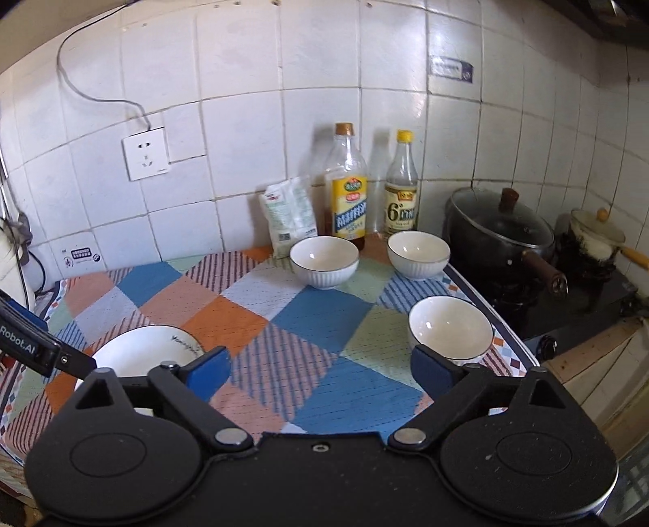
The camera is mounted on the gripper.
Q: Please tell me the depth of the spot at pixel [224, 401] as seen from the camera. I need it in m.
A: ~0.344 m
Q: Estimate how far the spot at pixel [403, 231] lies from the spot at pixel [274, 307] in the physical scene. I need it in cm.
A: ~28.6 cm
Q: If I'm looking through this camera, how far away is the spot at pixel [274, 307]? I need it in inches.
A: ~19.2 in
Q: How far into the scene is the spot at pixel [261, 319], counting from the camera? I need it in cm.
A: ~46.7 cm
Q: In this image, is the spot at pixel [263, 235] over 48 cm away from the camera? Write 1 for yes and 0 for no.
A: 1
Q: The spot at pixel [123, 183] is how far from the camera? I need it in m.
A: ~0.493 m
